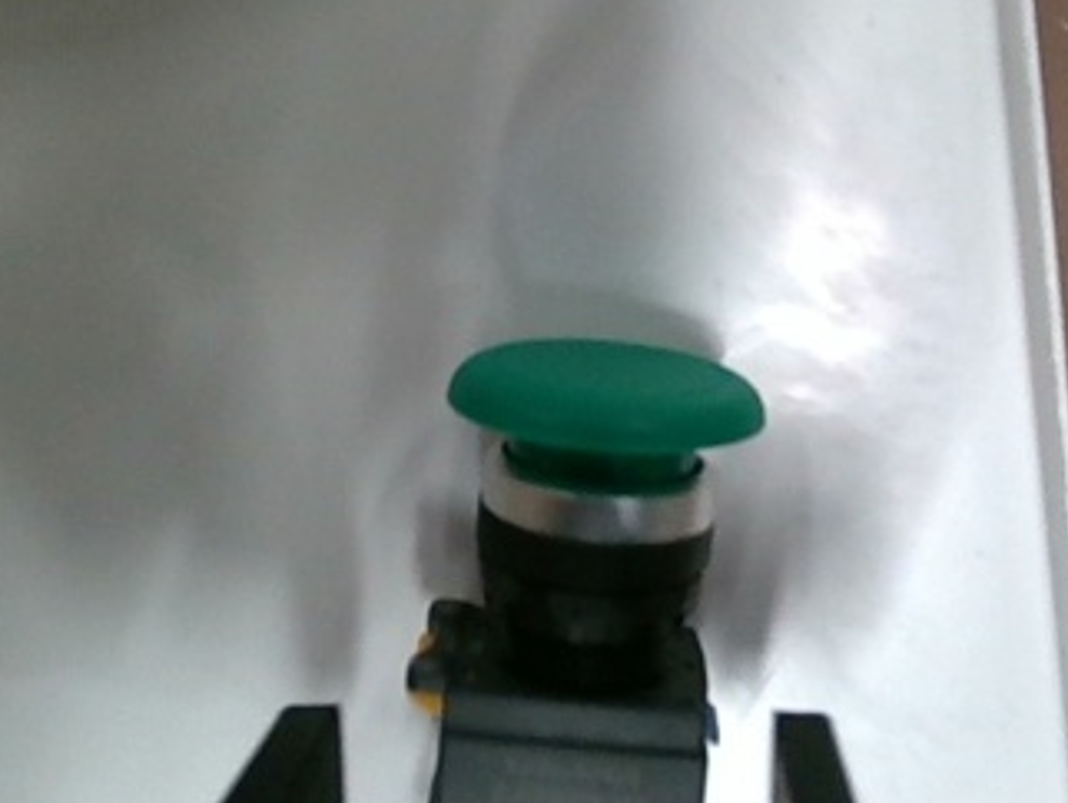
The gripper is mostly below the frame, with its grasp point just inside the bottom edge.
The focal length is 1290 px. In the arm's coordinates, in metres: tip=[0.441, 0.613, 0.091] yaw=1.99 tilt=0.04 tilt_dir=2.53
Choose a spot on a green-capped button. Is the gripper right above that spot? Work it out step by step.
Green-capped button: at (572, 645)
Spot straight below the gripper: (563, 781)
Offset right in the picture ~ 0.001 m
Offset up in the picture ~ 0.020 m
Picture right, in the arm's axes = (cos(yaw), sin(yaw)) = (cos(1.99), sin(1.99)) = (-0.407, 0.913)
Picture up, in the arm's axes = (-sin(yaw), cos(yaw)) = (-0.913, -0.407)
Move = offset right * picture right + offset up * picture up = 0.001 * (-0.407, 0.913) + 0.020 * (-0.913, -0.407) = (-0.019, -0.007) m
Goal = tip + move = (0.441, 0.613) + (-0.019, -0.007) = (0.422, 0.606) m
Distance to move = sqrt((-0.019)**2 + (-0.007)**2) = 0.02025 m
Lined up (within 0.02 m)? 0.02025 >= 0.02, so no
